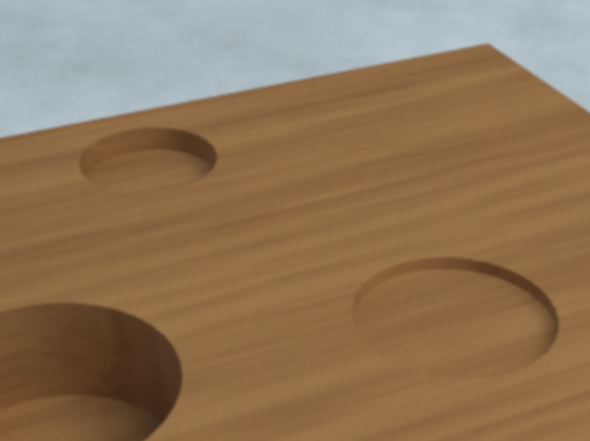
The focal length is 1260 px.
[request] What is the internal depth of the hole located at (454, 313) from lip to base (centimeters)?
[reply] 0.3
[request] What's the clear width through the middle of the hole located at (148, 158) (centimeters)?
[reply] 3.6
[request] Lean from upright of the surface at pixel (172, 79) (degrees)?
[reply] 90
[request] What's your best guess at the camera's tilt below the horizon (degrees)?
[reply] 32
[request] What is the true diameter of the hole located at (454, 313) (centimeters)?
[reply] 4.4
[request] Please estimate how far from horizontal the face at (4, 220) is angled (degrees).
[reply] 0
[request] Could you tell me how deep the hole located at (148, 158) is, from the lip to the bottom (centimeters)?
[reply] 0.7
